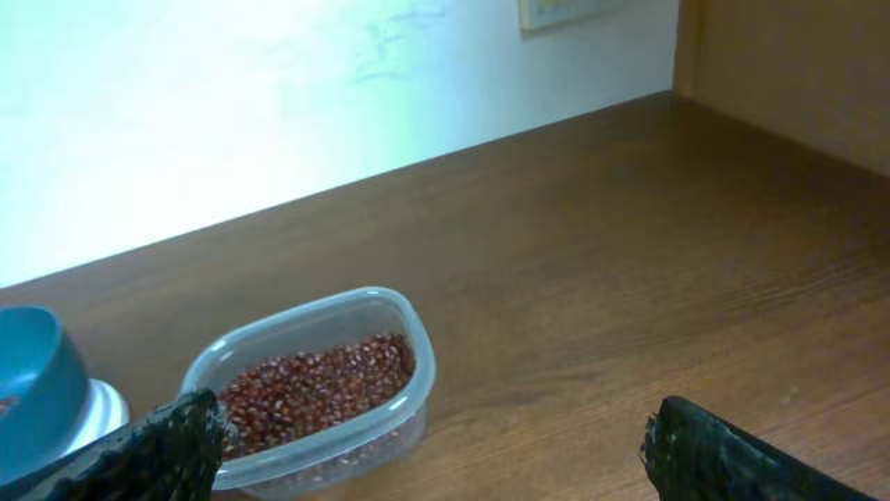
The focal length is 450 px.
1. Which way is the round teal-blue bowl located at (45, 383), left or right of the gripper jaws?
Left.
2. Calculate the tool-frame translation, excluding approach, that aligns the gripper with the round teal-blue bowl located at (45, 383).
Left: 25.5 centimetres / down: 12.6 centimetres.
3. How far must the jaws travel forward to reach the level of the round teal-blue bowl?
About 15.2 centimetres.
